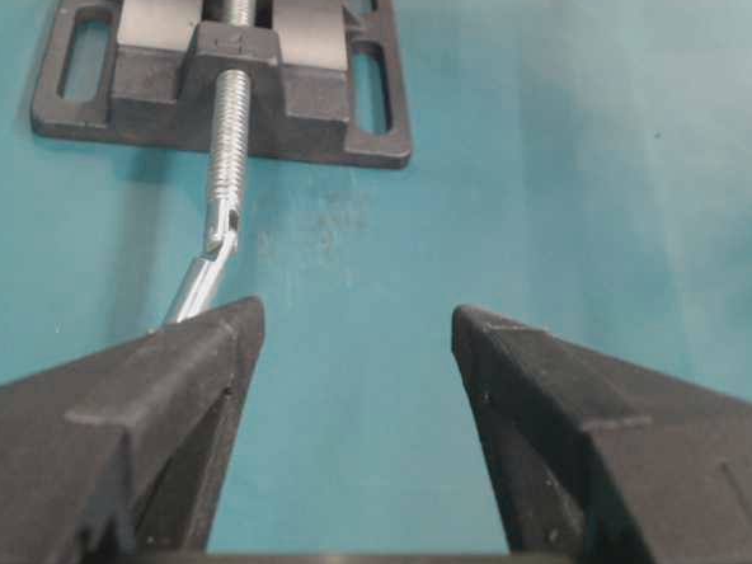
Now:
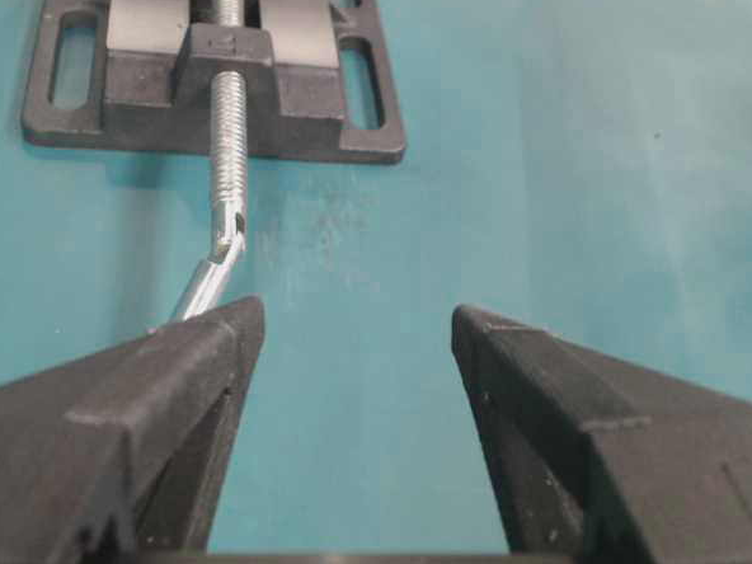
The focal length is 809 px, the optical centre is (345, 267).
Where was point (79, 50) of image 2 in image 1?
[91, 44]
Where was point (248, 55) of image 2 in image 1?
[254, 54]
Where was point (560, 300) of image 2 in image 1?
[560, 311]
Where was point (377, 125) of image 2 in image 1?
[385, 129]
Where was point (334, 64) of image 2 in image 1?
[343, 66]
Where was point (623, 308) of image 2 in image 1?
[624, 321]
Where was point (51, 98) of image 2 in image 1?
[61, 91]
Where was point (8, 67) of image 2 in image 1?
[20, 60]
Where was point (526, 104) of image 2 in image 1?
[537, 113]
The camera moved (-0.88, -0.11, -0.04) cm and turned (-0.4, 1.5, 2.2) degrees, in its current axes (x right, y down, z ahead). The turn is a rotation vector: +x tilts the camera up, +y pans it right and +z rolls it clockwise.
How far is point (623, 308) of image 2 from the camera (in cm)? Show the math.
Match in image 1: (624, 321)
Lens distortion: small
Corrected for the turn = (624, 321) rotated by (0.4, -1.5, -2.2) degrees = (602, 305)
Shift in x = 602 − 623 = -21 px
Pixels from centre = 602 − 345 = 257 px
Depth = (focal length × move right − pixels from centre × move ahead) ÷ shift = (809 × (-0.88) − 257 × (-0.04)) ÷ (-21) = (-711.92 − (-10.28)) ÷ (-21) = -701.64 ÷ (-21) = 33.4 cm
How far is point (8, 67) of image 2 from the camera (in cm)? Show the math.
Match in image 1: (20, 60)
Lens distortion: small
Corrected for the turn = (20, 60) rotated by (0.4, -1.5, -2.2) degrees = (-13, 65)
Shift in x = -13 − 8 = -21 px
Pixels from centre = -13 − 345 = -358 px
Depth = (focal length × move right − pixels from centre × move ahead) ÷ shift = (809 × (-0.88) − (-358) × (-0.04)) ÷ (-21) = (-711.92 − 14.32) ÷ (-21) = -726.24 ÷ (-21) = 34.6 cm
